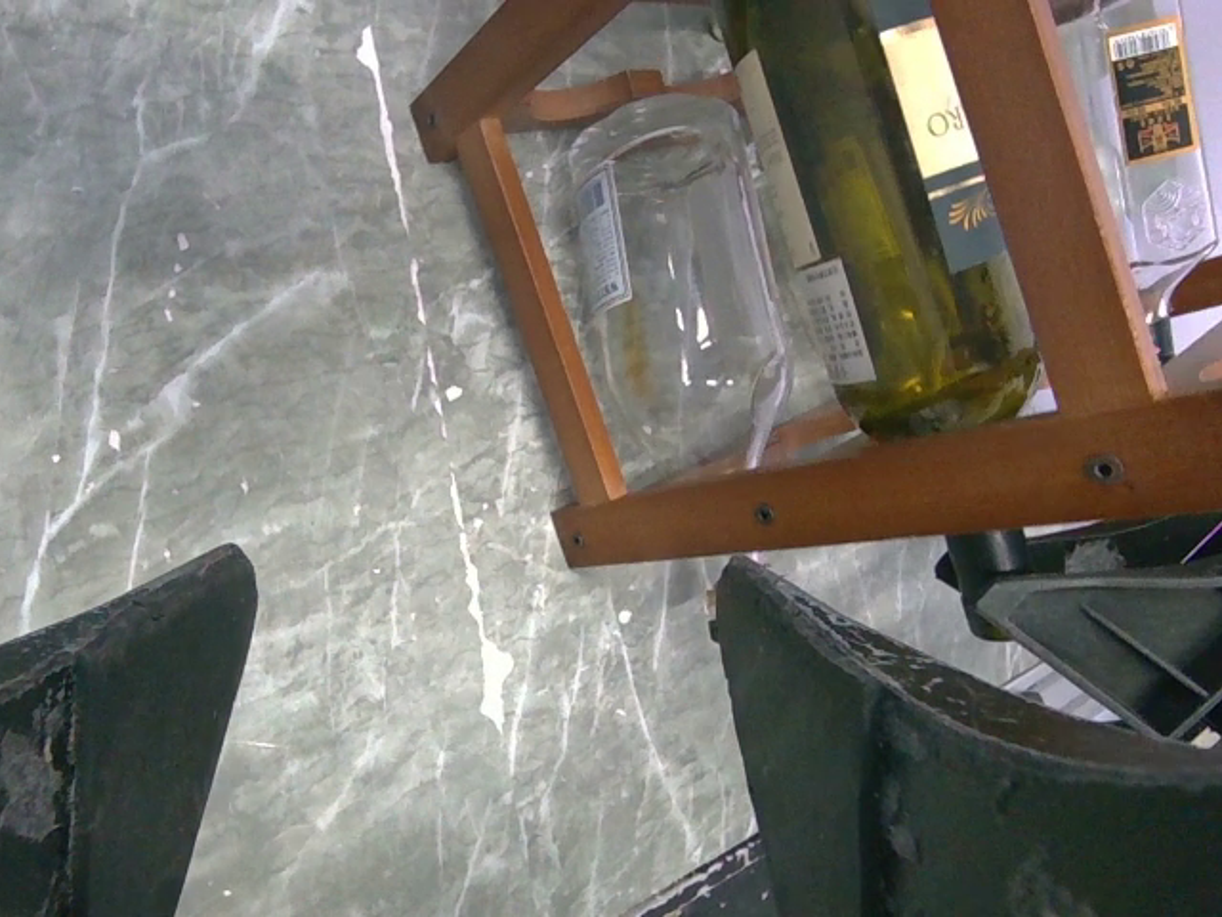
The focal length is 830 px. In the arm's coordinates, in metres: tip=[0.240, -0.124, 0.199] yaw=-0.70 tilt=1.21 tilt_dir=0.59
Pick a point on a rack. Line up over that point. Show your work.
Rack: at (1146, 449)
Where the gripper would land: (199, 605)
Error right in the image ≈ 0.163 m
Error up in the image ≈ 0.034 m
Image right, in the arm's axes = (cos(yaw), sin(yaw)) = (cos(-0.70), sin(-0.70)) = (0.765, -0.644)
Image up, in the arm's axes = (-sin(yaw), cos(yaw)) = (0.644, 0.765)
Move = error right * image right + error up * image up = 0.163 * (0.765, -0.644) + 0.034 * (0.644, 0.765) = (0.147, -0.079) m
New position = tip + move = (0.240, -0.124) + (0.147, -0.079) = (0.387, -0.203) m
Length of the move = sqrt(0.147^2 + (-0.079)^2) = 0.167 m
Lined up before moving (within 0.02 m)? 0.167 >= 0.02, so no
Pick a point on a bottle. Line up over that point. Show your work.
Bottle: at (904, 287)
Where the gripper would land: (199, 605)
Error right in the image ≈ 0.177 m
Error up in the image ≈ 0.107 m
Image right, in the arm's axes = (cos(yaw), sin(yaw)) = (cos(-0.70), sin(-0.70)) = (0.765, -0.644)
Image up, in the arm's axes = (-sin(yaw), cos(yaw)) = (0.644, 0.765)
Move = error right * image right + error up * image up = 0.177 * (0.765, -0.644) + 0.107 * (0.644, 0.765) = (0.204, -0.032) m
New position = tip + move = (0.240, -0.124) + (0.204, -0.032) = (0.444, -0.156) m
Length of the move = sqrt(0.204^2 + (-0.032)^2) = 0.206 m
Lined up before moving (within 0.02 m)? 0.206 >= 0.02, so no
